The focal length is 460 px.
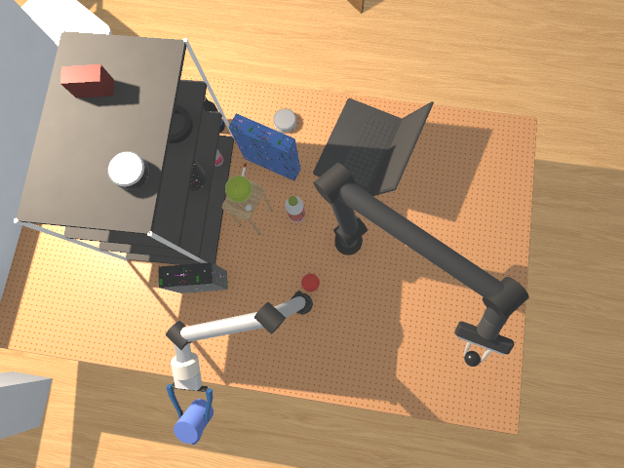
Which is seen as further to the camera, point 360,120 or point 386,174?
point 360,120

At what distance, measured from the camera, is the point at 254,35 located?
8.326ft

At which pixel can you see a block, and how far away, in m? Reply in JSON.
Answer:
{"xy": [87, 81], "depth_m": 1.060}

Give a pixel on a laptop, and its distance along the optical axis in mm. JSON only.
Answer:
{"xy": [372, 145], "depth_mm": 1687}

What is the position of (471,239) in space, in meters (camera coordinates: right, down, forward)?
(0.558, 0.019, 1.614)

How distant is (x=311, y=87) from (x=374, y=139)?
913 mm

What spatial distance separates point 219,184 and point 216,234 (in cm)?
18.5

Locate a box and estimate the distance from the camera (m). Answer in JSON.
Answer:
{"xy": [193, 278], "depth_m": 1.411}

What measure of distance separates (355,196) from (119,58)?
0.678 m

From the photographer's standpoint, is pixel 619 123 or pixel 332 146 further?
pixel 619 123

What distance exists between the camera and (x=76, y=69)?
106.7 cm

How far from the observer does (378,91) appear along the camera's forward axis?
7.999ft

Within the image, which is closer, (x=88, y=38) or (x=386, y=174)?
(x=88, y=38)

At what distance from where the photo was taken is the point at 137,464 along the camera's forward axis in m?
2.106

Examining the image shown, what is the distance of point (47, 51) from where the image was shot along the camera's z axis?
1.694 m

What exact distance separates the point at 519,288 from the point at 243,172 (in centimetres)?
101.5

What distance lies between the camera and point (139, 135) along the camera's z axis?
1100 mm

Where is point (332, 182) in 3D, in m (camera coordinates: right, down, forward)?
(0.052, -0.127, 1.142)

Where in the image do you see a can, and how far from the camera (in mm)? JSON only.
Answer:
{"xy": [128, 171], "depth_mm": 1045}

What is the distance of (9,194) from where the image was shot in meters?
1.607

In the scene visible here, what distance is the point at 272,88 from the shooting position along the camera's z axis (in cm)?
176.6
